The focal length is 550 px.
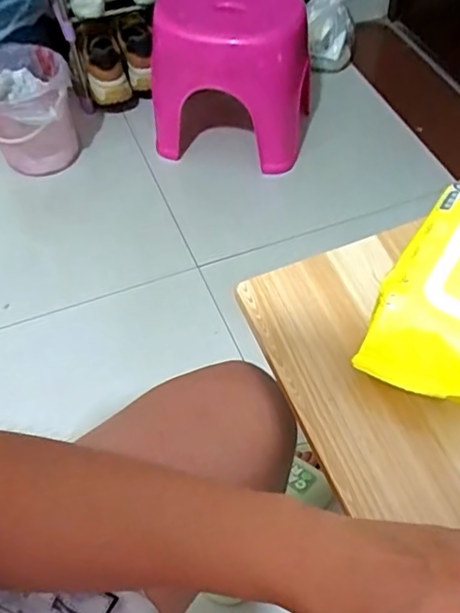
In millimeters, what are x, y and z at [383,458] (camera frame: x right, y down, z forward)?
(99, 98, 341)

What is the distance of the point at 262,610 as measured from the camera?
2.332 ft

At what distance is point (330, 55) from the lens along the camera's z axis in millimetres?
1427

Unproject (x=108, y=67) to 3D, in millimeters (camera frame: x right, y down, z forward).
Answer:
(-268, -524, 1335)

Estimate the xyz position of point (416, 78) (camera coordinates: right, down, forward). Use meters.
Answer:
(0.530, -0.633, 1.638)

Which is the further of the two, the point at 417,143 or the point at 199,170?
the point at 417,143

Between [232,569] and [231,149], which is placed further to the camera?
[231,149]

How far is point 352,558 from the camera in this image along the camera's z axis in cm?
24.0

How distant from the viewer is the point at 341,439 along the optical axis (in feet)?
1.131

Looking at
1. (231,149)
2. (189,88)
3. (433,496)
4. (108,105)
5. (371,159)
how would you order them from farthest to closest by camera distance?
(371,159) → (108,105) → (231,149) → (189,88) → (433,496)

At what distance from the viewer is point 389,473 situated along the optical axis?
335 millimetres

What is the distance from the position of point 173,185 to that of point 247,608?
0.940 meters

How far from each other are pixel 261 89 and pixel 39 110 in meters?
0.433

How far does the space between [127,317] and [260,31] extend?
59.1 cm

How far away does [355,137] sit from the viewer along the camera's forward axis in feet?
5.231

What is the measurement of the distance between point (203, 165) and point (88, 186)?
0.281 meters

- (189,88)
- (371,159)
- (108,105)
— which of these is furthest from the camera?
(371,159)

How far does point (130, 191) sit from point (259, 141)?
1.113 ft

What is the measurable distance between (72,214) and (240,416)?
1.180m

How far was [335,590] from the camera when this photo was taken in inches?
9.01

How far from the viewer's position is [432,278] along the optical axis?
1.116ft

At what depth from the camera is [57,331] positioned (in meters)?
1.083

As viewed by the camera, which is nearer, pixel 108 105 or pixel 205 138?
pixel 205 138
